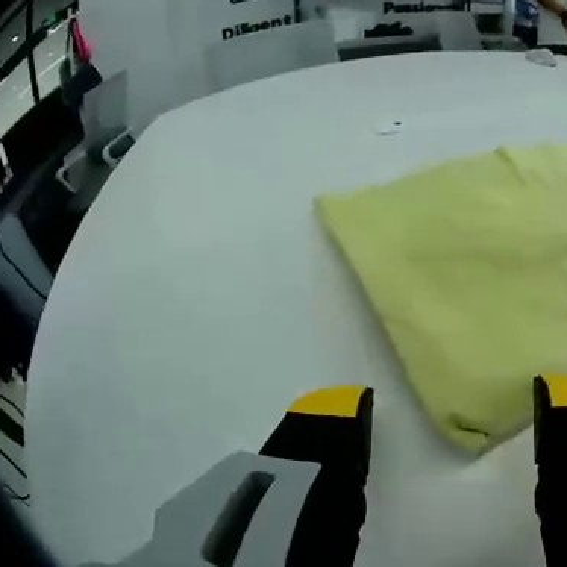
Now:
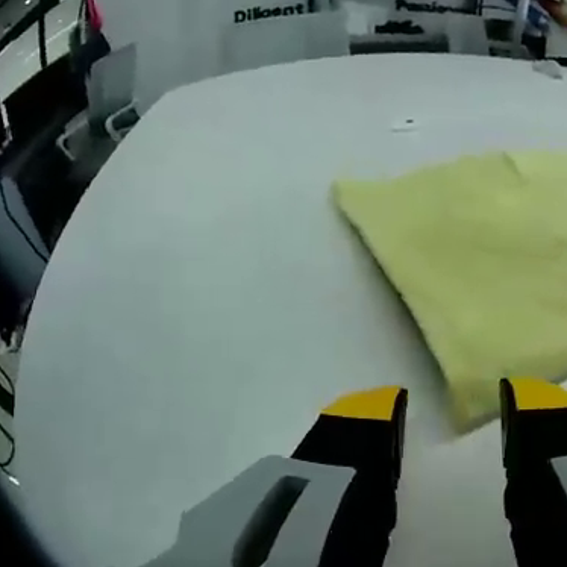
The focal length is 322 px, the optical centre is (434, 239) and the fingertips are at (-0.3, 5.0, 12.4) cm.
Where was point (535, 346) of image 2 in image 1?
[538, 361]
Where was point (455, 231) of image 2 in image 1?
[446, 238]
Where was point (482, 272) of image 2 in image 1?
[476, 282]
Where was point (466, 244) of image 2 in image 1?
[458, 253]
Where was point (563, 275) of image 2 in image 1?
[566, 278]
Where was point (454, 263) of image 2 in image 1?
[444, 275]
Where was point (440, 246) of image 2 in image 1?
[429, 257]
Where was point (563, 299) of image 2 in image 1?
[565, 306]
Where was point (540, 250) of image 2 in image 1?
[540, 253]
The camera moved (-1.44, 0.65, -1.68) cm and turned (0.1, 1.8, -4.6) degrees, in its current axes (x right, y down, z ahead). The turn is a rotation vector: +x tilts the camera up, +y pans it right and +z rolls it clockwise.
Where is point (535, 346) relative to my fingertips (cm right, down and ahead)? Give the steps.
Same point in image 1: (538, 361)
Lens distortion: too large to triangulate
Depth ~ 16.0 cm
Right of the camera ~ 5.4 cm
Down from the camera ~ 5.7 cm
From the fingertips = (right, down, depth) - fingertips = (5.4, 5.7, 16.0) - (-0.3, 5.0, 12.4) = (5.7, 0.7, 3.6) cm
Between the fingers? no
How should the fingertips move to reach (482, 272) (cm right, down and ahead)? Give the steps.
Same point in image 1: (476, 282)
Lens distortion: small
With the camera's turn undone = (476, 282) rotated by (-0.1, -1.8, 4.6) degrees = (462, 285)
Disparity in x = 462 - 482 = -20 px
Pixels from centre = 462 - 434 = 28 px
Depth = (focal length * move right - pixels from centre * move ahead) / disparity = (322 * (-1.44) - 28 * (-1.68)) / (-20) = (-463.68 - (-47.04)) / (-20) = -416.64 / (-20) = 20.8 cm
Right of the camera = (x - centre x) * depth / focal length = (482 - 434) * 20.8 / 322 = 3.1 cm
Down from the camera = (y - centre y) * depth / focal length = (272 - 239) * 20.8 / 322 = 2.1 cm
From the fingertips = (right, down, depth) - fingertips = (3.1, 2.1, 20.8) - (-0.3, 5.0, 12.4) = (3.4, -2.9, 8.4) cm
Between the fingers? no
